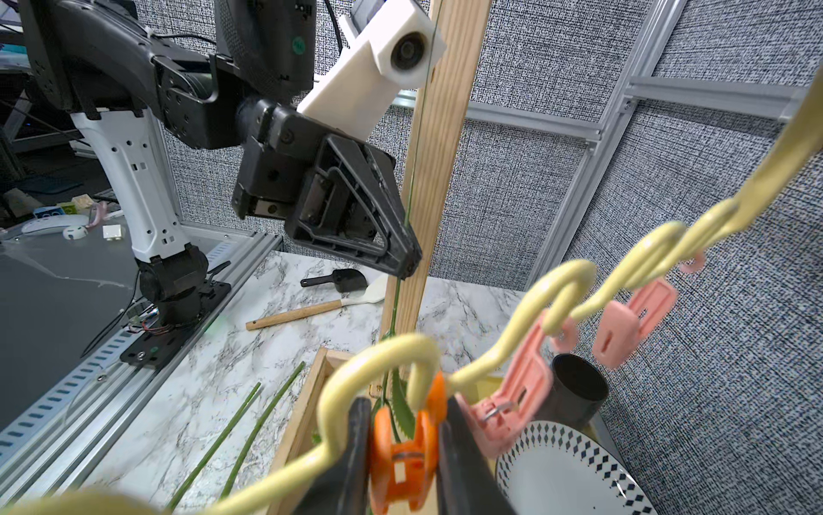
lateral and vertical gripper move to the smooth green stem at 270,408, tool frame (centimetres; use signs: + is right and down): [-20, 31]
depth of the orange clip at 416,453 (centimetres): 8
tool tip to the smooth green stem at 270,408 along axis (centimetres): 23
